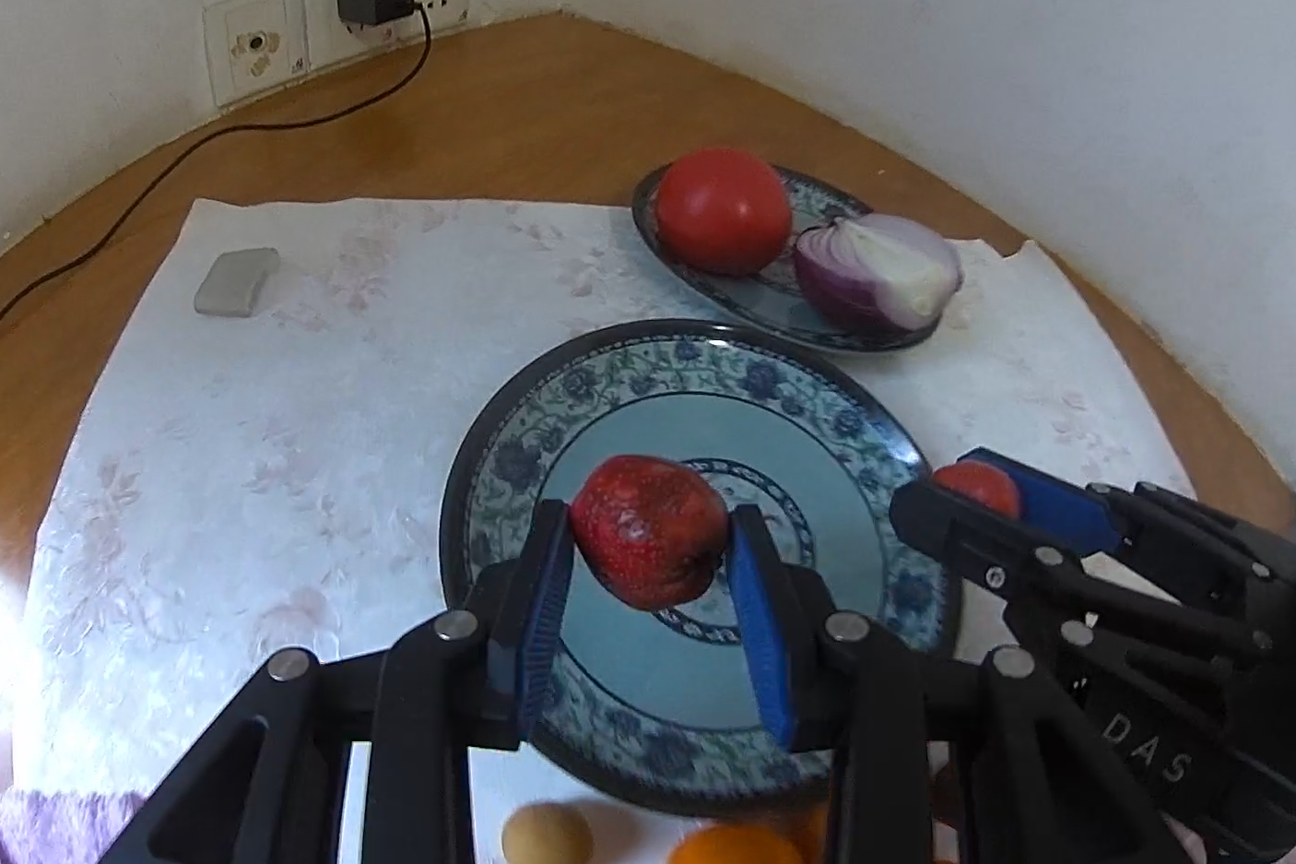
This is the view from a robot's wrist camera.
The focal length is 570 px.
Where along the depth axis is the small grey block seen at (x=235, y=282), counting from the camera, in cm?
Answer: 20.9 centimetres
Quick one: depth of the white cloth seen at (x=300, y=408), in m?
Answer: 0.183 metres
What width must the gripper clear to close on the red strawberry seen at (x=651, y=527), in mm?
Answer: 33 millimetres
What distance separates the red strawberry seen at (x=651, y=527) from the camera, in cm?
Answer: 10.4 centimetres
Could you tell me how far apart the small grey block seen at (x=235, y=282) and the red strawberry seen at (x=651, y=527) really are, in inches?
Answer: 8.9 inches
